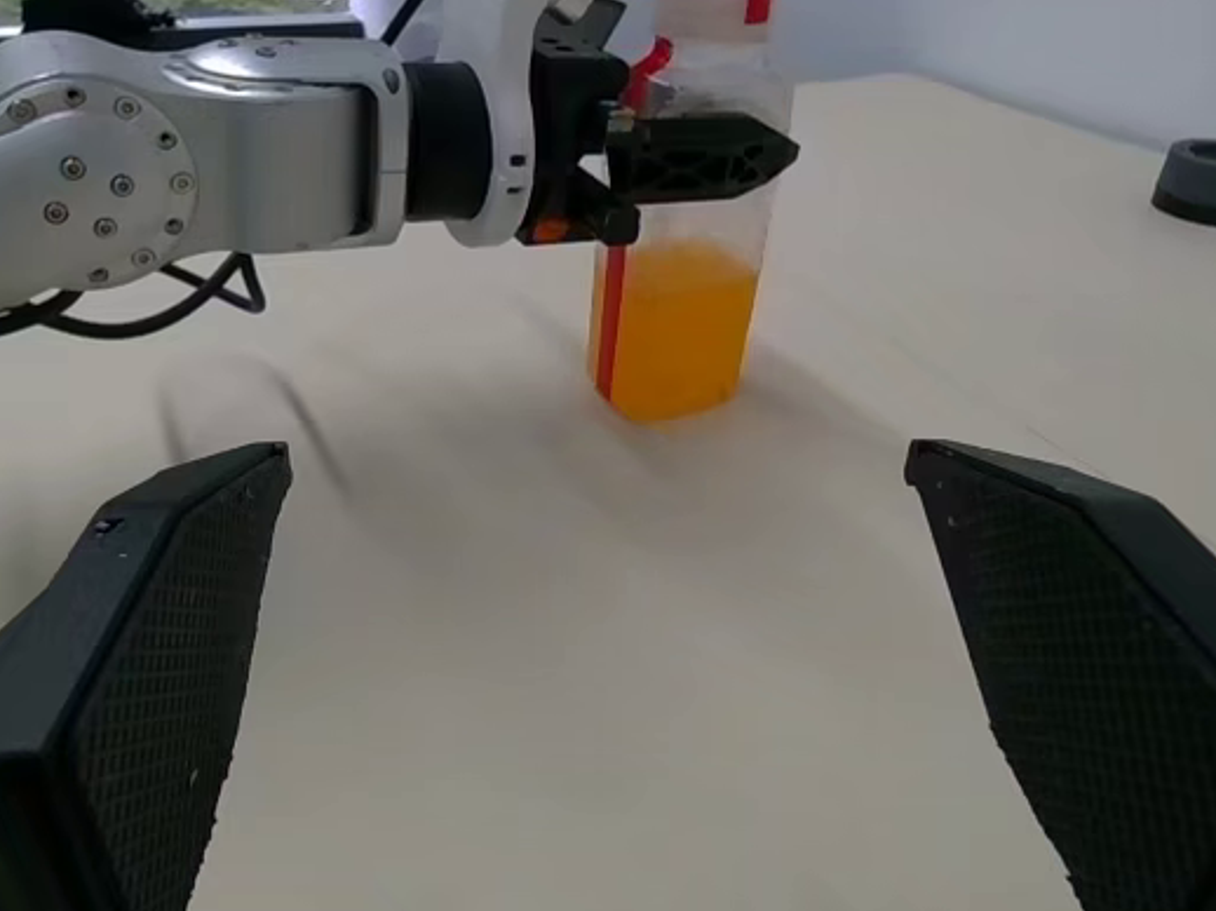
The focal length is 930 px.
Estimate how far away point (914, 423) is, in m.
0.361
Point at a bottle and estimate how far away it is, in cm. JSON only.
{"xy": [672, 294], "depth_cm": 34.2}
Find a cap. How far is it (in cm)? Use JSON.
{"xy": [703, 1], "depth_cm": 28.7}
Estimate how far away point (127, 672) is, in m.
0.064
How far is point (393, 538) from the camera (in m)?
0.297
